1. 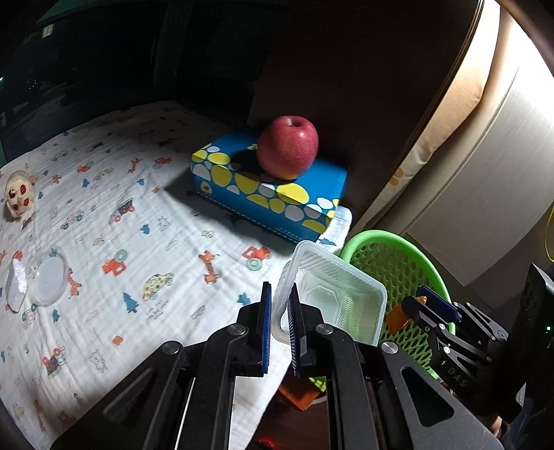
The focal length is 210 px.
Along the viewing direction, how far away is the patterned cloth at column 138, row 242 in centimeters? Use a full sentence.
In this image, the depth of the patterned cloth at column 138, row 242 is roughly 26.2cm.

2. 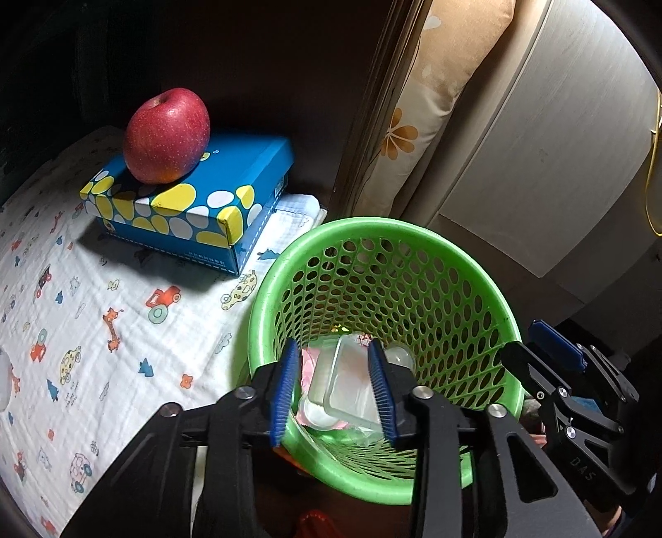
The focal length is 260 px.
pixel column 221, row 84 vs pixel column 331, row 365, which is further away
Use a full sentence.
Looking at pixel column 221, row 84 and pixel column 331, row 365, the one further back is pixel column 331, row 365.

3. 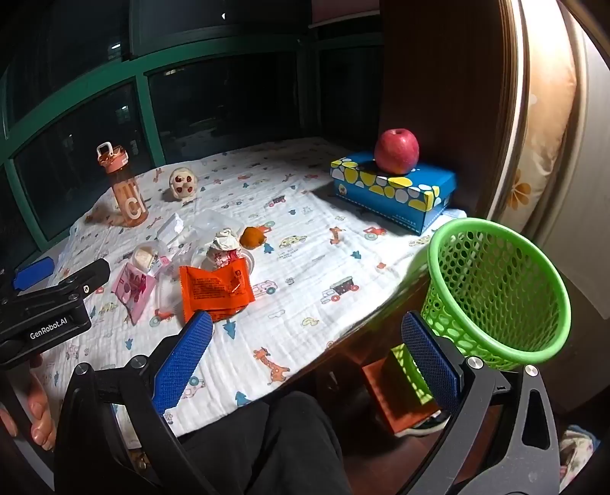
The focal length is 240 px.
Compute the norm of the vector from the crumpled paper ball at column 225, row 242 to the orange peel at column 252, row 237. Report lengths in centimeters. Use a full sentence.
Between the crumpled paper ball at column 225, row 242 and the orange peel at column 252, row 237, the distance is 8.5cm.

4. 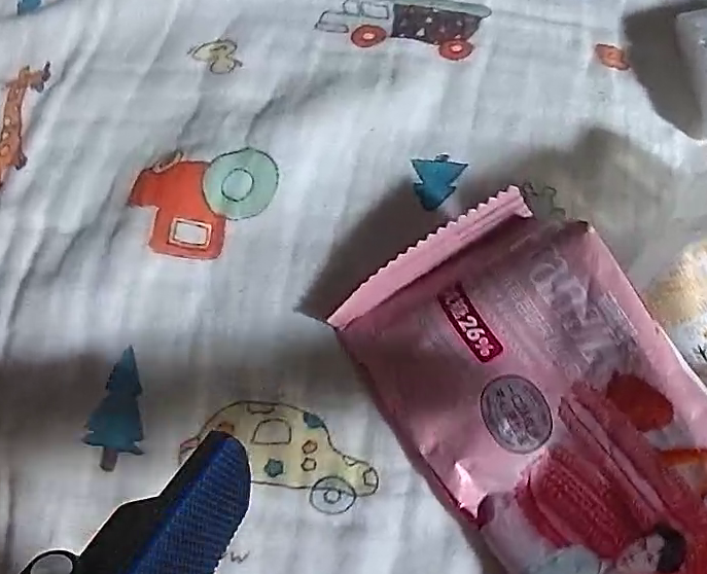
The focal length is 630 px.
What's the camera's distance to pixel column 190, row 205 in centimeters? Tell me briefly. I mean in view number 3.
Pixel column 190, row 205 is at a depth of 54.7cm.

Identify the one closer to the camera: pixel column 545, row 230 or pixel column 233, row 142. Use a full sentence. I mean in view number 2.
Pixel column 545, row 230 and pixel column 233, row 142 differ in depth, and the closer of them is pixel column 233, row 142.

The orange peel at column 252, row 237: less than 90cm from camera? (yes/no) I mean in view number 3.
yes

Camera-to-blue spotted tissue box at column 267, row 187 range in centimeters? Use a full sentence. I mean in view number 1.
The camera's distance to the blue spotted tissue box at column 267, row 187 comes out to 27.2cm.

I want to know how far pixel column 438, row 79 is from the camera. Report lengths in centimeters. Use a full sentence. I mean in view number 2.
The z-distance from the camera to pixel column 438, row 79 is 35.6cm.

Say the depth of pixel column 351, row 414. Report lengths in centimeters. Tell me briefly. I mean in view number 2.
Pixel column 351, row 414 lies at roughly 33.6cm from the camera.

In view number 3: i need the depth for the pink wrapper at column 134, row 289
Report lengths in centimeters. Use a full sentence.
The range from the camera to the pink wrapper at column 134, row 289 is 30.8cm.

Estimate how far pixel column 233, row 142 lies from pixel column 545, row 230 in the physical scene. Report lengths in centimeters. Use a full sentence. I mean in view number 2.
The straight-line distance between pixel column 545, row 230 and pixel column 233, row 142 is 63.0cm.

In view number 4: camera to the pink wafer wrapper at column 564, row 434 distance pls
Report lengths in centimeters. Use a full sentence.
The estimated depth of the pink wafer wrapper at column 564, row 434 from the camera is 14.5cm.

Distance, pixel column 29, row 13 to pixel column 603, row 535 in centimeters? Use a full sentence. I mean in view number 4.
A straight line from pixel column 29, row 13 to pixel column 603, row 535 would be 25.2cm long.

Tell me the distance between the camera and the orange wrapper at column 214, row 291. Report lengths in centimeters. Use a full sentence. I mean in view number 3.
The orange wrapper at column 214, row 291 is at a depth of 27.8cm.

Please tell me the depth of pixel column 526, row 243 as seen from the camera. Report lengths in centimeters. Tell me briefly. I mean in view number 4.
Pixel column 526, row 243 appears at a camera distance of 14.9cm.

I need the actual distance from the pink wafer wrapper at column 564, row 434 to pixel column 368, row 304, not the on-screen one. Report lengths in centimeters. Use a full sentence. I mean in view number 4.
distance from the pink wafer wrapper at column 564, row 434 to pixel column 368, row 304 is roughly 5.9cm

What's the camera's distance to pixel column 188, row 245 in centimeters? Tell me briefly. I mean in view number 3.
Measured from the camera, pixel column 188, row 245 is 38.1cm away.

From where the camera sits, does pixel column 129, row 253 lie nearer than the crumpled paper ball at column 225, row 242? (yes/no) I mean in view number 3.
no

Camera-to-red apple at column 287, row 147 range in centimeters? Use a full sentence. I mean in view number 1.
The red apple at column 287, row 147 is at a depth of 24.2cm.

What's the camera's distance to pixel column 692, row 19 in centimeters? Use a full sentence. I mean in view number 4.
Relative to the camera, pixel column 692, row 19 sits at a depth of 18.9cm.

